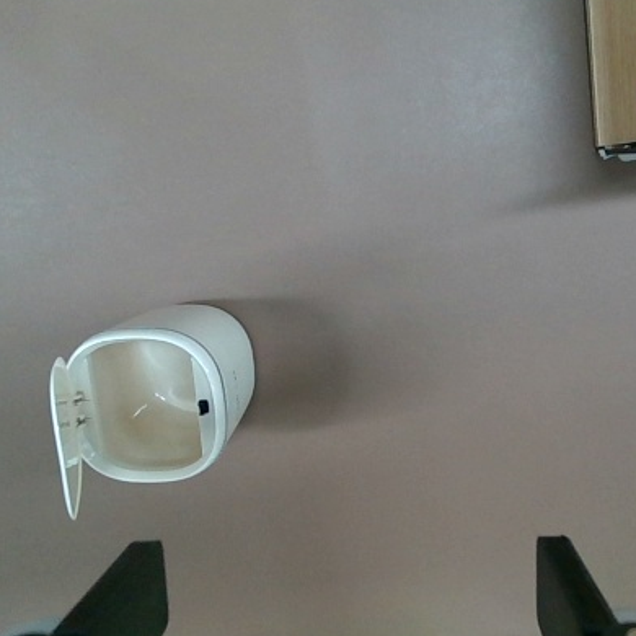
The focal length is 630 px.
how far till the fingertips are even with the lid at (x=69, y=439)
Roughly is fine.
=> about 13 inches
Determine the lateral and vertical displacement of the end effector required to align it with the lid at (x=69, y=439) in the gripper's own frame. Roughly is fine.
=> 10 inches to the left, 3 inches down
